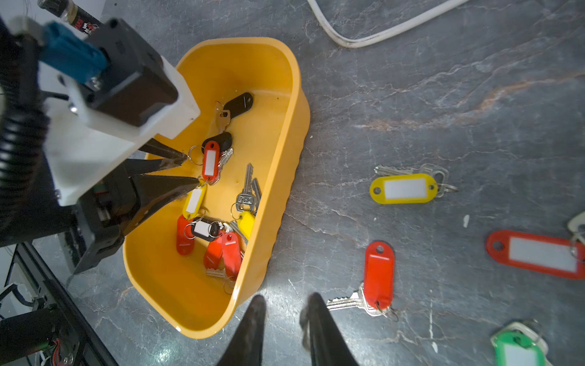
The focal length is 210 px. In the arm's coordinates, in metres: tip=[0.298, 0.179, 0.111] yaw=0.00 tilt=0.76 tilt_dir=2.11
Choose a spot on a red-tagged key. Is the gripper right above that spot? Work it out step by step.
Red-tagged key: pixel (378, 271)
Where the gripper would land: (337, 260)
Error right in the picture ≈ 0.034 m
Error up in the picture ≈ -0.005 m
Picture right, in the arm's axes = (cos(yaw), sin(yaw)) = (cos(0.00), sin(0.00)) = (1.000, 0.000)
Picture up, in the arm's axes = (-sin(yaw), cos(yaw)) = (0.000, 1.000)
Move = error right × picture right + error up × picture up = 0.034 × (1.000, 0.000) + (-0.005) × (0.000, 1.000) = (0.034, -0.005) m
Goal = tip + move = (0.298, 0.179) + (0.034, -0.005) = (0.332, 0.174) m
Length of the move = √(0.034² + (-0.005)²) = 0.034 m
Lined up (within 0.02 m)? 0.034 ≥ 0.02, so no
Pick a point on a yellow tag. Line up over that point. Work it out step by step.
Yellow tag: pixel (409, 188)
Where the gripper would land: (337, 260)
Error right in the picture ≈ 0.061 m
Error up in the picture ≈ 0.058 m
Picture right, in the arm's axes = (cos(yaw), sin(yaw)) = (cos(0.00), sin(0.00)) = (1.000, 0.000)
Picture up, in the arm's axes = (-sin(yaw), cos(yaw)) = (0.000, 1.000)
Move = error right × picture right + error up × picture up = 0.061 × (1.000, 0.000) + 0.058 × (0.000, 1.000) = (0.061, 0.058) m
Goal = tip + move = (0.298, 0.179) + (0.061, 0.058) = (0.359, 0.237) m
Length of the move = √(0.061² + 0.058²) = 0.084 m
Lined up before the move (within 0.02 m)? 0.084 ≥ 0.02, so no
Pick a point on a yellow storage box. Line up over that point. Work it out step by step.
Yellow storage box: pixel (232, 66)
Where the gripper would land: (337, 260)
Error right in the picture ≈ -0.098 m
Error up in the picture ≈ 0.186 m
Picture right, in the arm's axes = (cos(yaw), sin(yaw)) = (cos(0.00), sin(0.00)) = (1.000, 0.000)
Picture up, in the arm's axes = (-sin(yaw), cos(yaw)) = (0.000, 1.000)
Move = error right × picture right + error up × picture up = -0.098 × (1.000, 0.000) + 0.186 × (0.000, 1.000) = (-0.098, 0.186) m
Goal = tip + move = (0.298, 0.179) + (-0.098, 0.186) = (0.200, 0.365) m
Length of the move = √((-0.098)² + 0.186²) = 0.210 m
Lined up before the move (within 0.02 m)? 0.210 ≥ 0.02, so no
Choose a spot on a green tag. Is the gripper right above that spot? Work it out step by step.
Green tag: pixel (516, 351)
Where the gripper would land: (337, 260)
Error right in the picture ≈ 0.111 m
Error up in the picture ≈ -0.041 m
Picture right, in the arm's axes = (cos(yaw), sin(yaw)) = (cos(0.00), sin(0.00)) = (1.000, 0.000)
Picture up, in the arm's axes = (-sin(yaw), cos(yaw)) = (0.000, 1.000)
Move = error right × picture right + error up × picture up = 0.111 × (1.000, 0.000) + (-0.041) × (0.000, 1.000) = (0.111, -0.041) m
Goal = tip + move = (0.298, 0.179) + (0.111, -0.041) = (0.409, 0.138) m
Length of the move = √(0.111² + (-0.041)²) = 0.118 m
Lined up (within 0.02 m)? 0.118 ≥ 0.02, so no
